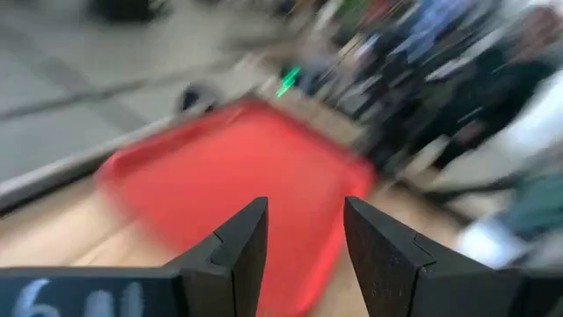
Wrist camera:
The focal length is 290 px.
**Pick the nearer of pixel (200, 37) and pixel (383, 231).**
pixel (383, 231)

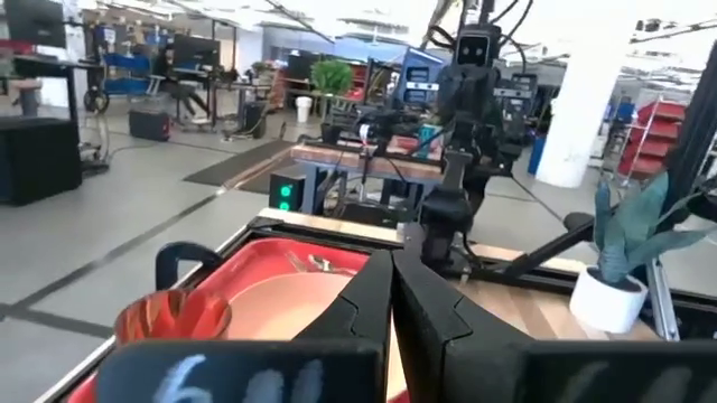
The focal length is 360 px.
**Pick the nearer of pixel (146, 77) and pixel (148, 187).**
pixel (148, 187)

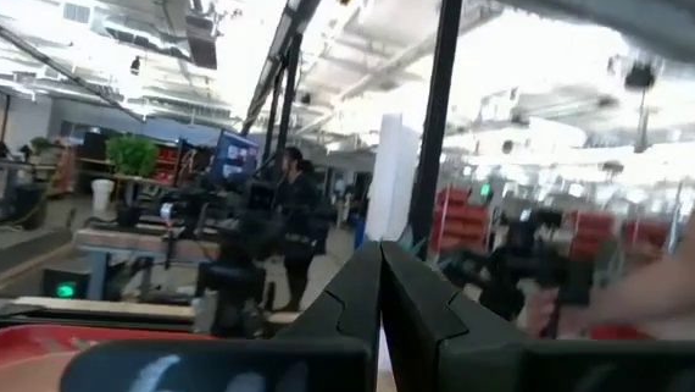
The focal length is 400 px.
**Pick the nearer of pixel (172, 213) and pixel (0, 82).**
pixel (172, 213)

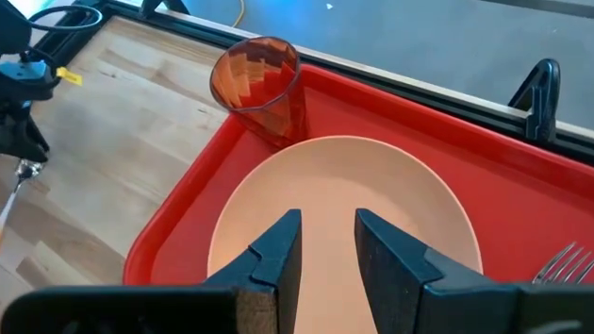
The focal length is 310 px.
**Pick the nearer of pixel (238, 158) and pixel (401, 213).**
pixel (401, 213)

